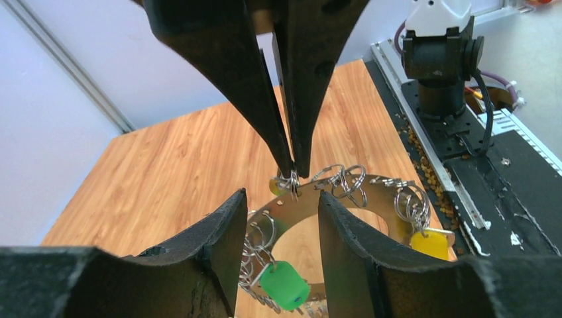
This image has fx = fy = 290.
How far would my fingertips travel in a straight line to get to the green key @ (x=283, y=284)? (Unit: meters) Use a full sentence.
The separation between the fingertips and the green key @ (x=283, y=284) measures 0.061 m.
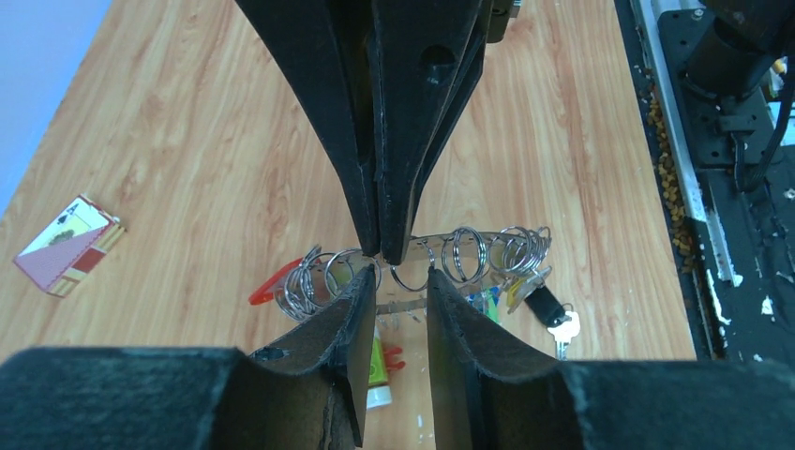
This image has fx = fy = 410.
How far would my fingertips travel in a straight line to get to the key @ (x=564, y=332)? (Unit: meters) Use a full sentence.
The separation between the fingertips and the key @ (x=564, y=332) measures 0.231 m.
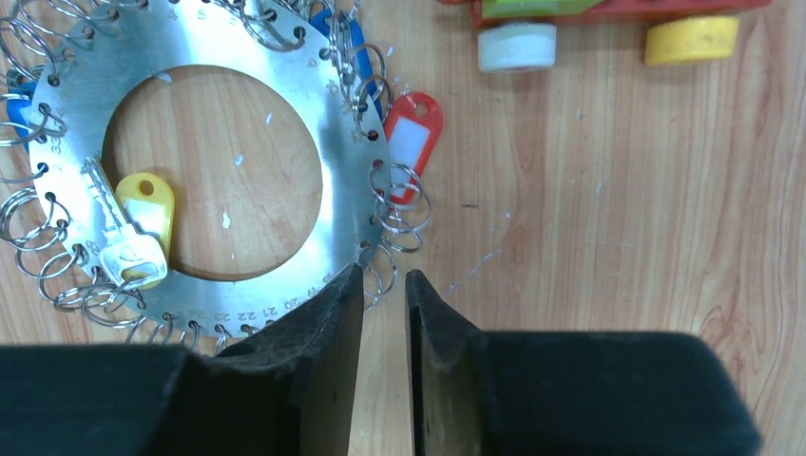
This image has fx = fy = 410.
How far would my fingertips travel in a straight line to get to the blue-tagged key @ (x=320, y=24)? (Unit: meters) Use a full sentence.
The separation between the fingertips and the blue-tagged key @ (x=320, y=24) measures 0.095 m.
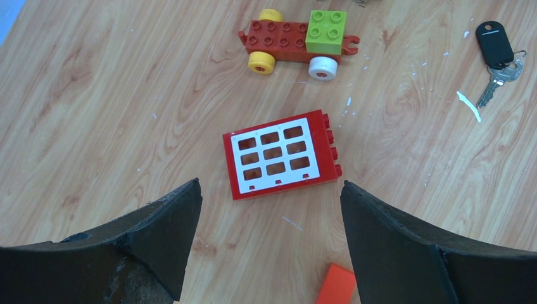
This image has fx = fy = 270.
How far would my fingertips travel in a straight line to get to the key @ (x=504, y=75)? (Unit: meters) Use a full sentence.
The separation between the fingertips and the key @ (x=504, y=75) measures 0.246 m.
